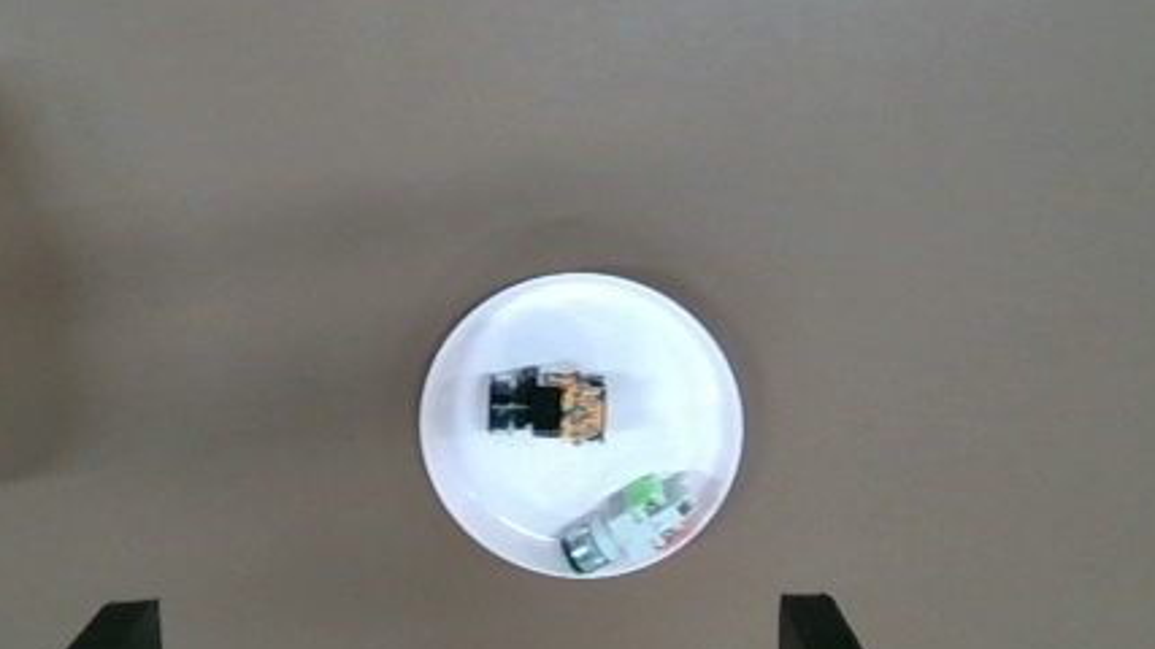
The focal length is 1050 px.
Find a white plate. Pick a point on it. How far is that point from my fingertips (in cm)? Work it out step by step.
Where the fingertips would meet: pixel (470, 618), depth: about 16.4 cm
White plate: pixel (517, 488), depth: about 62.4 cm
Forward = object depth - fingertip depth = 62.4 - 16.4 = 46.0 cm
Right of the fingertips: about -0.2 cm
Down from the fingertips: about 9.0 cm
Total distance = sqrt(forward^2 + right^2 + down^2) = sqrt(46.0^2 + (-0.2)^2 + 9.0^2) = 46.9 cm
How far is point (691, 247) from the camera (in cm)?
59.8
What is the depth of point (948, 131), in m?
0.578
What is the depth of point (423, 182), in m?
0.601
